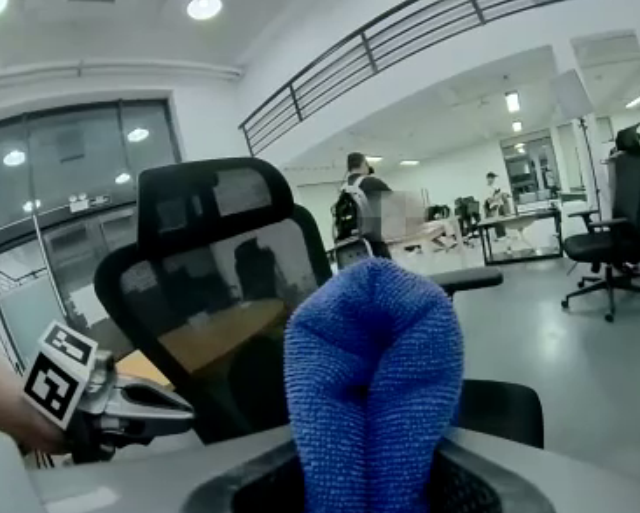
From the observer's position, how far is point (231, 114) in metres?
5.410

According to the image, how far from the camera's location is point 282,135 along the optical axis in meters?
4.785

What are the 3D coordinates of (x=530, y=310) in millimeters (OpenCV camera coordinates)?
(1602, 386, 1591)

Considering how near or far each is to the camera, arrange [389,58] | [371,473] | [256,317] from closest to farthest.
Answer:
1. [371,473]
2. [256,317]
3. [389,58]

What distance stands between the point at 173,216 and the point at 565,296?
2.260 metres

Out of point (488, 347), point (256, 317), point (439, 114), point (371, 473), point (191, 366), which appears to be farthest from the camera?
point (439, 114)

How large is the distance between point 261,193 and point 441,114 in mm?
4717

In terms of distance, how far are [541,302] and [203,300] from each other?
2301 millimetres

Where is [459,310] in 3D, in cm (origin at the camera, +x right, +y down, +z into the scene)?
(123.3, 47.1, 210.3)

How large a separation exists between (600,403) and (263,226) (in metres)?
1.485

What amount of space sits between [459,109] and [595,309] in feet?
13.063

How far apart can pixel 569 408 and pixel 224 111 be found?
667.3 centimetres

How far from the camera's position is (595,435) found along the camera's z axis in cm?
53.0

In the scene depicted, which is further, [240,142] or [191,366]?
[240,142]

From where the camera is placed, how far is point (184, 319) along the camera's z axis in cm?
47.3

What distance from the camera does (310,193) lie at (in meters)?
6.284

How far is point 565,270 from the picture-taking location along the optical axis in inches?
75.77

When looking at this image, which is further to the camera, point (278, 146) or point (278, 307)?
point (278, 146)

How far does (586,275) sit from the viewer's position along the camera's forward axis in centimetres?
165.8

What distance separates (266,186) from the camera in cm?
61.8

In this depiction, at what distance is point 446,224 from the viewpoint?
225.1 cm

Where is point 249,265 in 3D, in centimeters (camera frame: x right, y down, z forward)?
(-15.8, 1.8, 59.3)
